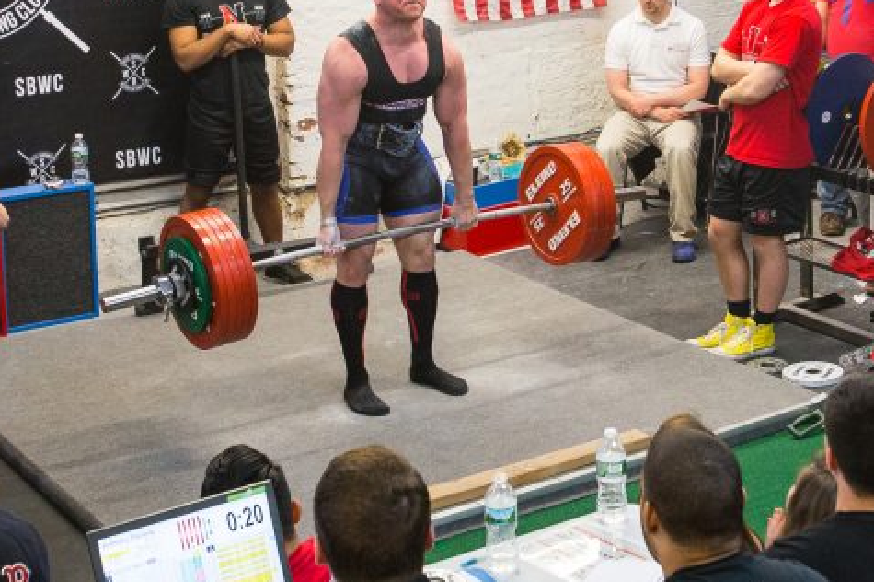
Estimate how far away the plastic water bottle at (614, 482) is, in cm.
421.5
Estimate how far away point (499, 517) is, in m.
3.938
